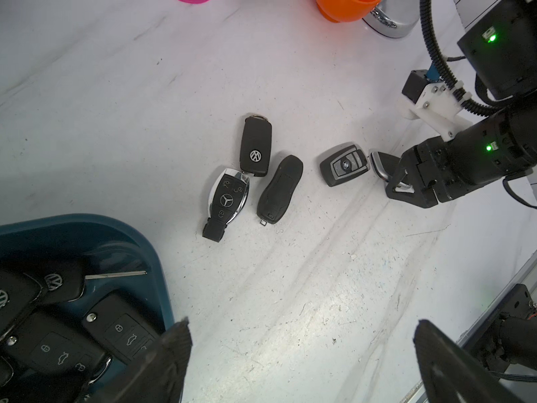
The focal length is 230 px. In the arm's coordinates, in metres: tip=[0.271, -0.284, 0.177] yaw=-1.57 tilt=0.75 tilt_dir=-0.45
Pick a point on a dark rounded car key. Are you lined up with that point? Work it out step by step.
Dark rounded car key: pixel (344, 165)
Going straight down, the gripper lands at: (241, 282)
Error right in the image ≈ 0.119 m
Error up in the image ≈ 0.129 m
Image right, in the arm's axes = (cos(yaw), sin(yaw)) = (cos(-1.57), sin(-1.57)) = (0.001, -1.000)
Image up, in the arm's axes = (-sin(yaw), cos(yaw)) = (1.000, 0.001)
Move = error right × image right + error up × image up = 0.119 × (0.001, -1.000) + 0.129 × (1.000, 0.001) = (0.129, -0.119) m
Target = tip + move = (0.271, -0.284) + (0.129, -0.119) = (0.400, -0.403) m
Distance to move = √(0.129² + (-0.119)²) = 0.176 m
Lined up (within 0.02 m)? 0.176 ≥ 0.02, so no
